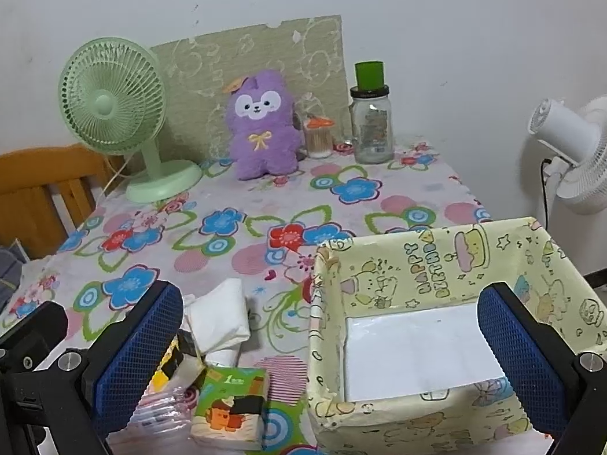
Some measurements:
Input: Is it the purple plush toy or the pale yellow cartoon-print fabric basket that's farther from the camera? Format: JSON
Output: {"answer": "purple plush toy"}
Input: Tell me how wide the purple plush toy is. Answer in centimeters. A rough figure will do. Format: JSON
Output: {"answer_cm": 13}
